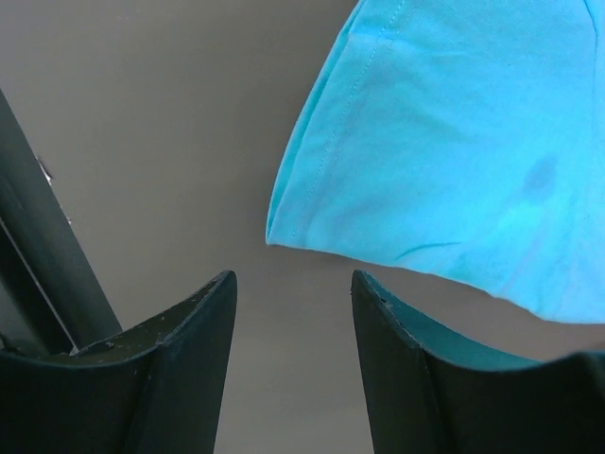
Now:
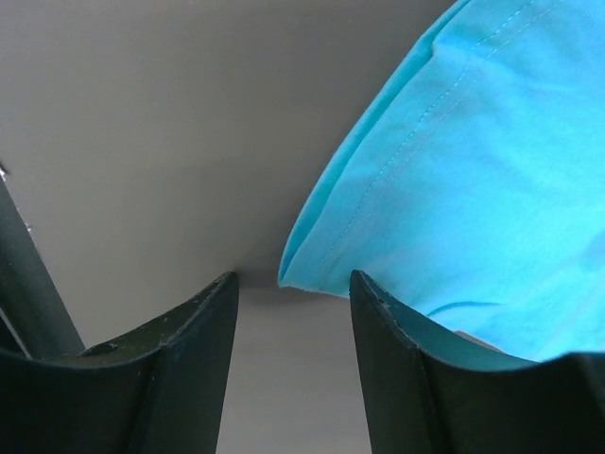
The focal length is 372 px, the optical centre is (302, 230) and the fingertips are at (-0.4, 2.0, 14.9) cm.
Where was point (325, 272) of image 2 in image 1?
[304, 229]
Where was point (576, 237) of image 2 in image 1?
[513, 176]
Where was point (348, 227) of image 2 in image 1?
[313, 187]
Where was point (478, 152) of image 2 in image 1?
[407, 112]
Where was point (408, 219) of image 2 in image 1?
[364, 175]
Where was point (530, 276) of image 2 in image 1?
[483, 215]
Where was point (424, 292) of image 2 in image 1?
[391, 239]
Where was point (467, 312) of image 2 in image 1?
[434, 253]
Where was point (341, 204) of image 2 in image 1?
[305, 169]
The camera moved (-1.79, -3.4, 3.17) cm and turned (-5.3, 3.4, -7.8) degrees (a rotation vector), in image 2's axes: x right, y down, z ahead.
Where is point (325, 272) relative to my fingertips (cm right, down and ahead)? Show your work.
Match in image 1: (304, 229)
Lens distortion: small
With the camera's turn undone = (304, 229) rotated by (5.3, -3.4, 7.8) degrees = (284, 193)
Parallax in y = 193 - 272 = -79 px
Pixels from centre = 193 - 230 = -37 px
Depth = (focal length · move down - pixels from centre · move ahead) / parallax = (372 · (-3.4) - (-37) · 3.17) / (-79) = (-1264.8 - (-117.29)) / (-79) = -1147.51 / (-79) = 14.5 cm
Right of the camera = (x - centre x) · depth / focal length = (325 - 302) · 14.5 / 372 = 0.9 cm
Down from the camera = (y - centre y) · depth / focal length = (272 - 230) · 14.5 / 372 = 1.6 cm
Offset = (right, down, depth) - fingertips = (0.9, 1.6, 14.5) - (-0.4, 2.0, 14.9) = (1.3, -0.4, -0.4) cm
If I closed now, would that point be between the fingertips? yes
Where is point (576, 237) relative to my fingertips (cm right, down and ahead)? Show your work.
Match in image 1: (513, 176)
Lens distortion: small
With the camera's turn undone = (513, 176) rotated by (5.3, -3.4, 7.8) degrees = (495, 170)
Parallax in x = 495 - 576 = -81 px
Pixels from centre = 495 - 302 = 193 px
Depth = (focal length · move right - pixels from centre · move ahead) / parallax = (372 · (-1.79) - 193 · 3.17) / (-81) = (-665.88 - 611.81) / (-81) = -1277.69 / (-81) = 15.8 cm
Right of the camera ≈ 11.8 cm
Down from the camera ≈ 0.3 cm
Offset = (right, down, depth) - fingertips = (11.8, 0.3, 15.8) - (-0.4, 2.0, 14.9) = (12.2, -1.7, 0.9) cm
If I closed now, would that point be between the fingertips? no
